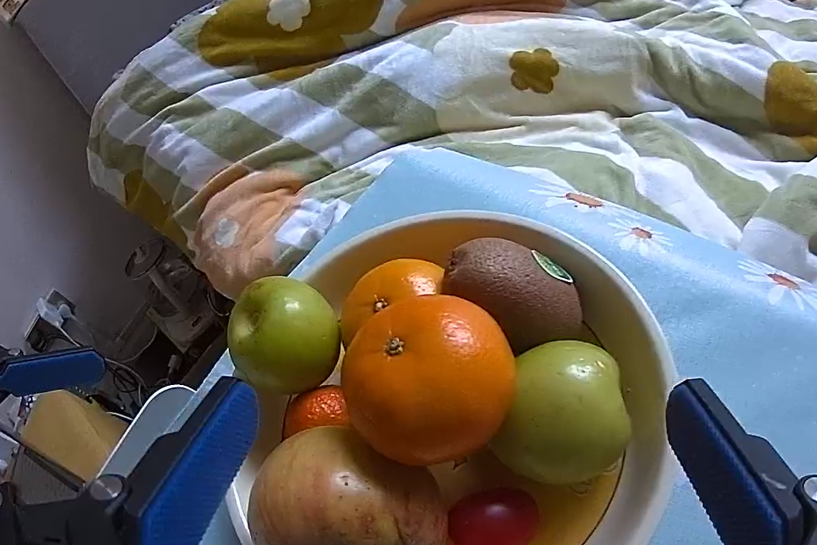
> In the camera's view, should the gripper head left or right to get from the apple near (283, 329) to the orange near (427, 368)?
Right.
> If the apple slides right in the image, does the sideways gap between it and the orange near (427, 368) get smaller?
Yes.
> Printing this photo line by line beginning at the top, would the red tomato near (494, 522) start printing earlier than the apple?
No.
